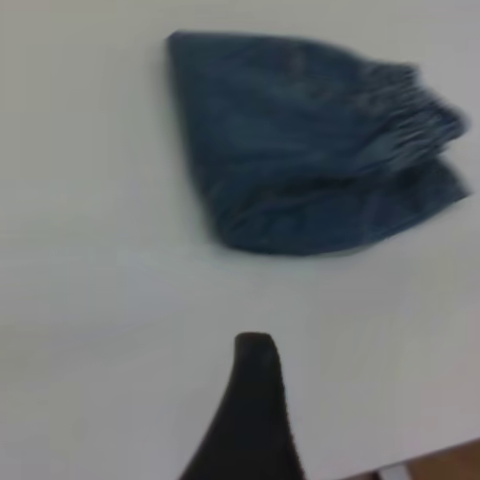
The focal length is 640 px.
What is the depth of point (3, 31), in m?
0.653
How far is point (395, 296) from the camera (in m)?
0.569
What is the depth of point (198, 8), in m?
0.732
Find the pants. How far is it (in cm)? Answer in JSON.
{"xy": [310, 147], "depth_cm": 59.3}
